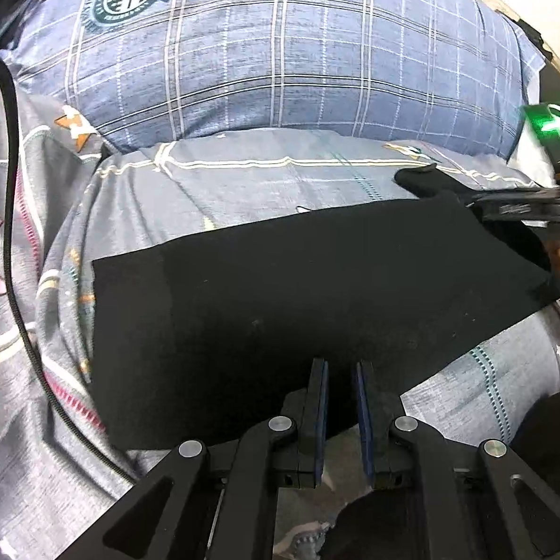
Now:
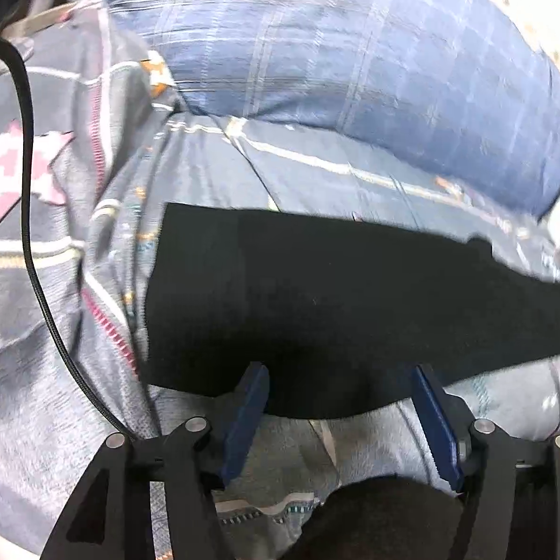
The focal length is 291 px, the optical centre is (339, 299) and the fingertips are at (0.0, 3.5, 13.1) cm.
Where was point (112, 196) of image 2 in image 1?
[52, 266]
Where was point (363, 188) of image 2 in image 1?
[306, 178]
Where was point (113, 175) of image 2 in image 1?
[50, 244]
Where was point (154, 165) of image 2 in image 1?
[86, 221]
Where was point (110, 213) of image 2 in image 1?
[51, 285]
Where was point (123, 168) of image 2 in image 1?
[58, 233]
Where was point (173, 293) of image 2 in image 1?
[118, 352]
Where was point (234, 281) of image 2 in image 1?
[166, 321]
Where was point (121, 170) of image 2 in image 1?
[57, 236]
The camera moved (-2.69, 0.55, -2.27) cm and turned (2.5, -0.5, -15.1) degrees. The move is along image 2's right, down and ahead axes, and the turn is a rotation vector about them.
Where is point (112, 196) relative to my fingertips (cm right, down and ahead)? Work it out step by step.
In image 1: (52, 266)
Lens distortion: too large to triangulate
Depth by eye ≈ 15.9 cm
Right of the camera ≈ -17.1 cm
Down from the camera ≈ -7.8 cm
Offset = (right, down, depth) - fingertips = (-17.1, -7.8, 15.9) - (0.0, 3.5, 13.1) = (-17.1, -11.3, 2.8) cm
Is that point where the fingertips would close? no
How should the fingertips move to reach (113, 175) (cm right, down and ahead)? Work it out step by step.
In image 1: (50, 244)
Lens distortion: too large to triangulate
Depth by eye ≈ 16.9 cm
Right of the camera ≈ -18.7 cm
Down from the camera ≈ -10.3 cm
Offset = (right, down, depth) - fingertips = (-18.7, -10.3, 16.9) - (0.0, 3.5, 13.1) = (-18.7, -13.8, 3.8) cm
Is that point where the fingertips would close? no
